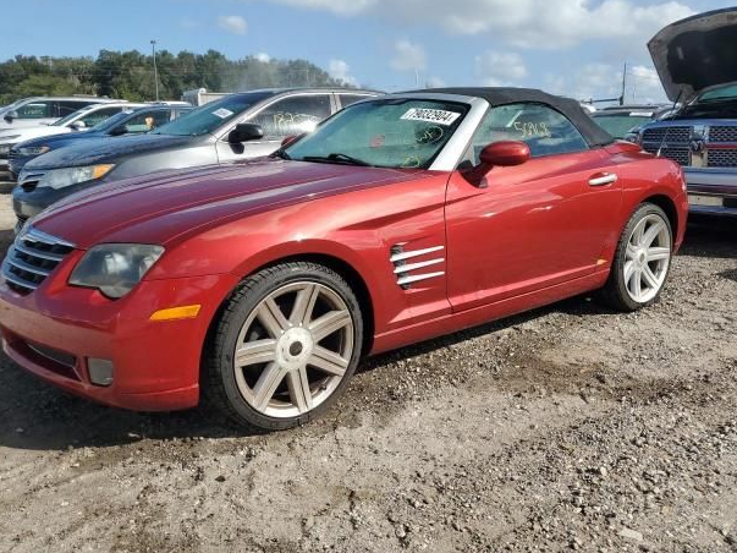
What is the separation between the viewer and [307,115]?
6.63m

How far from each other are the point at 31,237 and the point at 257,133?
2.87 meters

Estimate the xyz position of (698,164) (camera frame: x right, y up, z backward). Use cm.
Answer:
(315, 107, -652)

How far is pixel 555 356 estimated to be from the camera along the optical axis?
3814 millimetres

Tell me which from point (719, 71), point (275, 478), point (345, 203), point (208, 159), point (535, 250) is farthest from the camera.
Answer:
point (719, 71)

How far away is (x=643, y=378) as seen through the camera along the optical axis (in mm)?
3513

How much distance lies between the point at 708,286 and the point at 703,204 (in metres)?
1.46

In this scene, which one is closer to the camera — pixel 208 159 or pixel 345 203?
pixel 345 203

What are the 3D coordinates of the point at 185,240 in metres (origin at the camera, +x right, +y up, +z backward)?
(-0.71, 0.14, -2.65)

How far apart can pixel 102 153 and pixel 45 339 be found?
11.8 feet

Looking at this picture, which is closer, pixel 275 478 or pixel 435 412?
pixel 275 478

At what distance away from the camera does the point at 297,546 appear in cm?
218

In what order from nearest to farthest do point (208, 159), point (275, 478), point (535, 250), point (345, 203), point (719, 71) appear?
point (275, 478)
point (345, 203)
point (535, 250)
point (208, 159)
point (719, 71)

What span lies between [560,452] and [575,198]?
1.67 metres

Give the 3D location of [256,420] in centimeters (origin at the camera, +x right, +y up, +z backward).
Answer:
(-47, -60, -284)

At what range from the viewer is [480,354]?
3825 millimetres

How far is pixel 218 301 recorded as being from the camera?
265cm

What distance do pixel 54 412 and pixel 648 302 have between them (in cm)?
371

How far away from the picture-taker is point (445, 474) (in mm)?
2606

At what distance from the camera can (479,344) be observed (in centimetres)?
397

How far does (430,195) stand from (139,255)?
54.4 inches

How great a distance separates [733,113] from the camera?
6.65 metres

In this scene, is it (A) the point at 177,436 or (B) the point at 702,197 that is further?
(B) the point at 702,197
